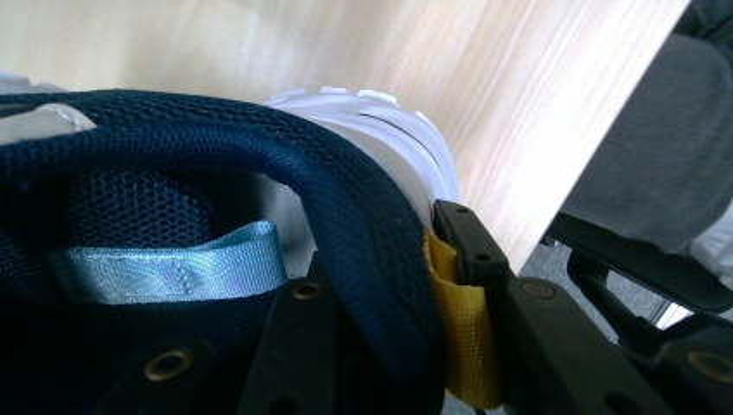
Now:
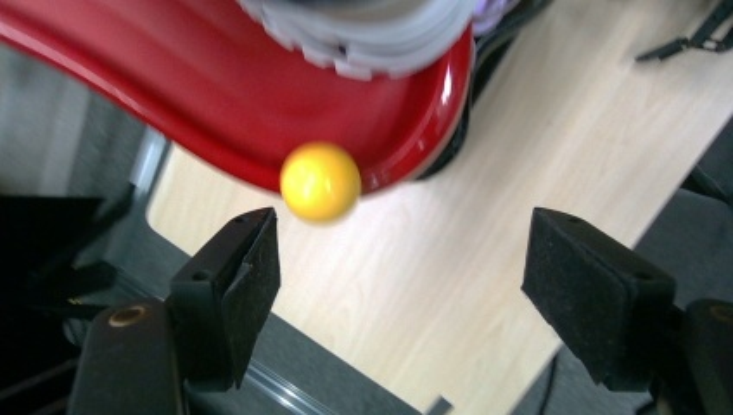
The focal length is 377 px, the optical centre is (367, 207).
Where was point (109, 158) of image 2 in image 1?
out of view
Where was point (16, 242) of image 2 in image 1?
out of view
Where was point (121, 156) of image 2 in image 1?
out of view
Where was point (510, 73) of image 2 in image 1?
out of view
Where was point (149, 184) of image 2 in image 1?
out of view
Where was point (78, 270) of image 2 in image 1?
out of view
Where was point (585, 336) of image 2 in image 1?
on the gripper
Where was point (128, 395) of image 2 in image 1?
on the gripper
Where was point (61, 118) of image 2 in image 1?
out of view
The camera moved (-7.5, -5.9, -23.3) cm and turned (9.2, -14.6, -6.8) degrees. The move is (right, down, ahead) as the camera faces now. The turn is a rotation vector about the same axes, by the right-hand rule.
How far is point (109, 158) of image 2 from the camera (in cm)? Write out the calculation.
Same point in image 1: out of view, so can't triangulate
Depth ≈ 132.2 cm
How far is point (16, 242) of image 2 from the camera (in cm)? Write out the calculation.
Same point in image 1: out of view, so can't triangulate
Depth ≈ 116.9 cm
